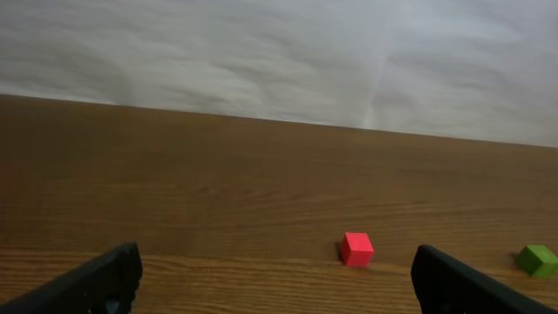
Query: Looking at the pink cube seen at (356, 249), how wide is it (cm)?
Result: 3.6 centimetres.
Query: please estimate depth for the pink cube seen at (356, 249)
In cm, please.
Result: 30.4 centimetres.
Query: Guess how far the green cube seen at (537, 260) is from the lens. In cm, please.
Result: 33.0 centimetres.
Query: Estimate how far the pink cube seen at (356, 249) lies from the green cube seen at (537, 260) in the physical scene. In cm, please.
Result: 22.4 centimetres.
